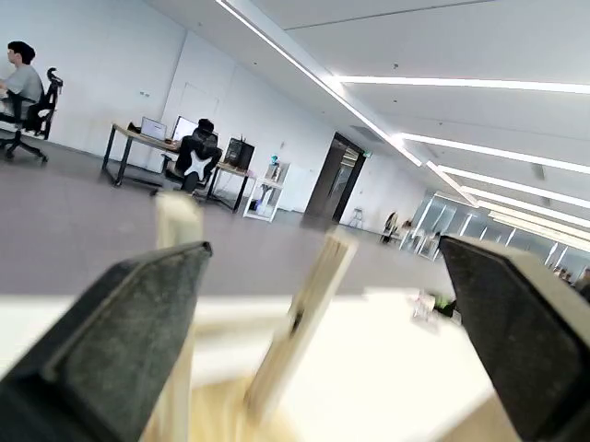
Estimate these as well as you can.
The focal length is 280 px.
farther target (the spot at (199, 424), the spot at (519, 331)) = spot at (199, 424)
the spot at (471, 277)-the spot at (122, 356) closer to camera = spot at (122, 356)
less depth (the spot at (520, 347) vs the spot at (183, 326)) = spot at (520, 347)
